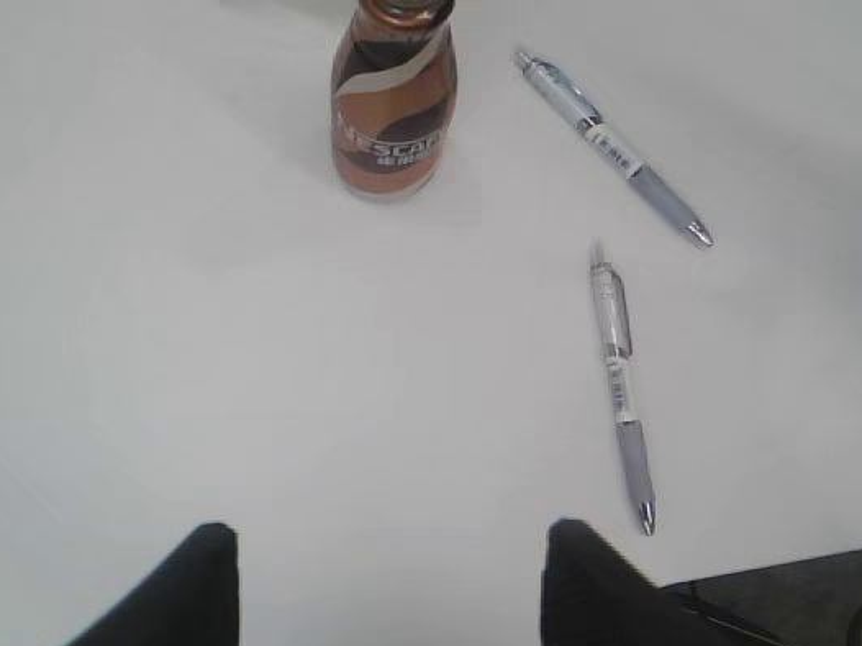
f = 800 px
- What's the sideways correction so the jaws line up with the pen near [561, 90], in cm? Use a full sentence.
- The left/right gap between the gripper fingers and the pen near [561, 90] measures 9.5 cm to the right.
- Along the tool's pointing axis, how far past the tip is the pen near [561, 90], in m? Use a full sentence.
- Counting only the direction the gripper points, the pen near [561, 90] is ahead of the jaw tips by 0.365 m.
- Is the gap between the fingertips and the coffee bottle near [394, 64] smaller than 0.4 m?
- Yes
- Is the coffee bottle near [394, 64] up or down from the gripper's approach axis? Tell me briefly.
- Move up.
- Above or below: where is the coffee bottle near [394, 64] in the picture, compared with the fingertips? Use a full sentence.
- The coffee bottle near [394, 64] appears above the fingertips in the picture.
